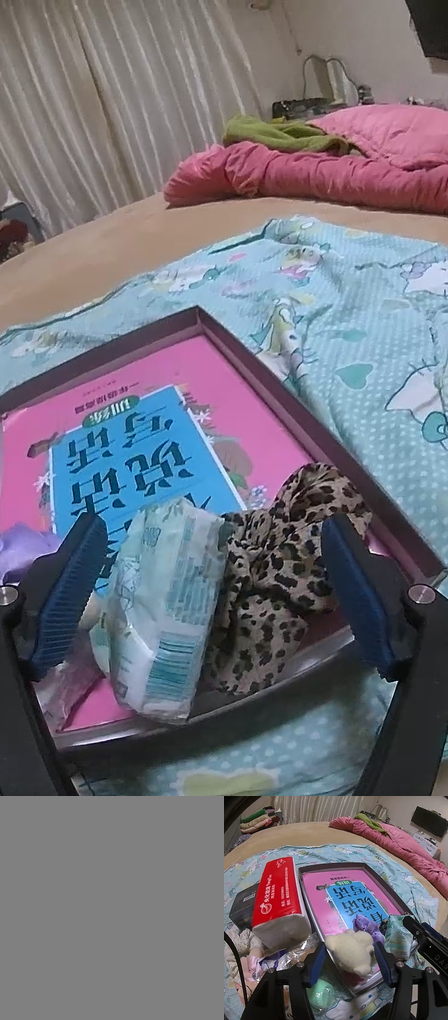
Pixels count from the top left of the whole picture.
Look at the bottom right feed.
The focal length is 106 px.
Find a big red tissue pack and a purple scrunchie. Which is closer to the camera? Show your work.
Big red tissue pack: pixel (278, 892), depth ≈ 11.5 cm
Purple scrunchie: pixel (366, 925), depth ≈ 14.7 cm
Compare the depths: 11.5 < 14.7
Answer: big red tissue pack
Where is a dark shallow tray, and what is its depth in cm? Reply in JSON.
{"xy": [333, 865], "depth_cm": 28.9}
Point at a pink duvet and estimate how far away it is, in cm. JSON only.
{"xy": [395, 842], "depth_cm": 67.1}
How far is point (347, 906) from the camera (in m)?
0.23
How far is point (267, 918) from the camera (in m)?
0.09
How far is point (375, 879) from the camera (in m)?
0.32
